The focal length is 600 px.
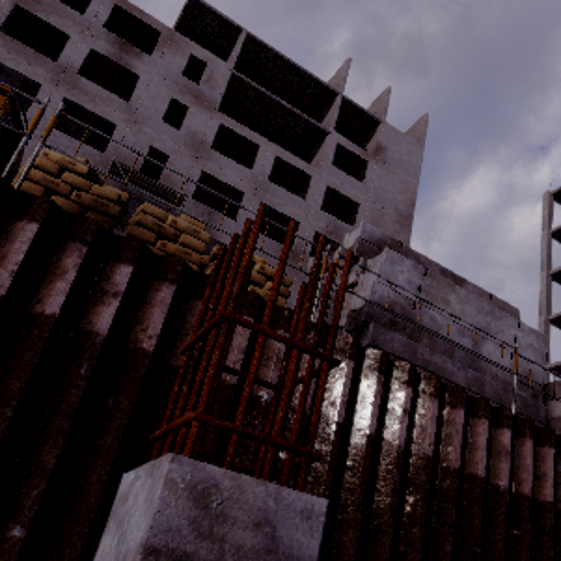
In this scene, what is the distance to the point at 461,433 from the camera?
27.0ft

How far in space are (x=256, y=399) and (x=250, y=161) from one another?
36.8 metres

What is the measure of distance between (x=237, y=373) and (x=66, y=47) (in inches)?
1499

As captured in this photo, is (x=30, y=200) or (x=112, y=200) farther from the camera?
(x=112, y=200)

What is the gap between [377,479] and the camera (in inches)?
295

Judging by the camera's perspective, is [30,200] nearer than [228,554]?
No

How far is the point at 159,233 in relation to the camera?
8454mm

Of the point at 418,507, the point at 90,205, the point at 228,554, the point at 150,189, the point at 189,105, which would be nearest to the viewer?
the point at 228,554

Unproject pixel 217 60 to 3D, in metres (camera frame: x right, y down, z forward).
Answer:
(-3.72, -14.09, 41.51)

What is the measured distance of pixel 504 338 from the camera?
10.4 metres

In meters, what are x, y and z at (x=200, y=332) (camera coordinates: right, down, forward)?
(-0.30, 0.22, 2.44)

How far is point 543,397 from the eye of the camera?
11053mm

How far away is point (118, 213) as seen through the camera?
330 inches

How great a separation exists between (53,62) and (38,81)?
1606 mm

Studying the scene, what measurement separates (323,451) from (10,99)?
7.48 metres

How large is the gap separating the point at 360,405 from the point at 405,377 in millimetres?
860

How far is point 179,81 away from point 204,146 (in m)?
4.49

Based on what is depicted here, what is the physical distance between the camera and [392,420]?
25.9ft

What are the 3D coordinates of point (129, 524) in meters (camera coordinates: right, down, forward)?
(-0.49, 0.83, 2.02)

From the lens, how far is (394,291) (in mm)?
9622

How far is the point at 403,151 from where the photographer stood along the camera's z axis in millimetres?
47032

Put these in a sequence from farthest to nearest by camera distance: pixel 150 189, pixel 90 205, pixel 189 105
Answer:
1. pixel 189 105
2. pixel 150 189
3. pixel 90 205
